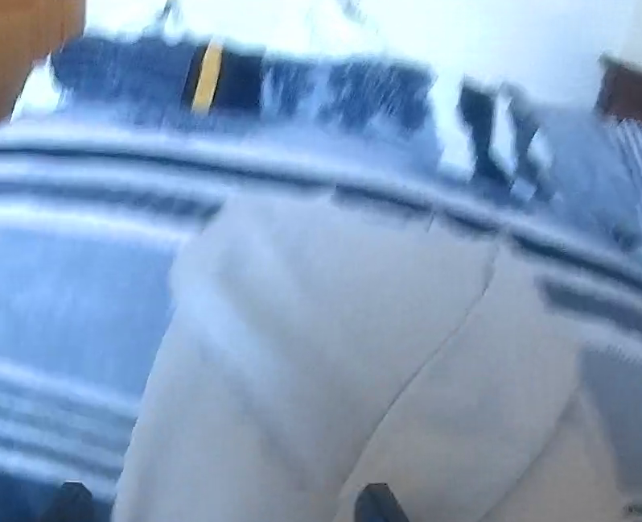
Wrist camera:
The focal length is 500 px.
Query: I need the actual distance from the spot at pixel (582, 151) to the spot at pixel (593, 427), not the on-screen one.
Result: 0.704 m
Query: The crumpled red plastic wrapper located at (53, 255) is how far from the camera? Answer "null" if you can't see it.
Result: null
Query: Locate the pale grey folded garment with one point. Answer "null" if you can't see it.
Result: (337, 370)
